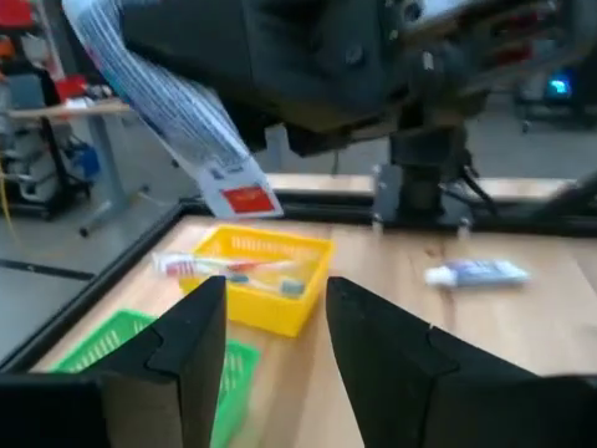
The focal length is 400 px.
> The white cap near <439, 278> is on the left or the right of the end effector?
Confirmed: right.
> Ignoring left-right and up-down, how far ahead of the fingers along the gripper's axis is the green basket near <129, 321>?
23.1 cm.
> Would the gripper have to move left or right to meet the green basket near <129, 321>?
left
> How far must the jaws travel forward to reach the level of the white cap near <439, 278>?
29.9 cm in the pointing direction.
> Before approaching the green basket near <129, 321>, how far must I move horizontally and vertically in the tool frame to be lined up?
You'd move 11.7 cm left and 15.8 cm down.
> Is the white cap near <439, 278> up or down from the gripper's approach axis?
It's down in the gripper's frame.
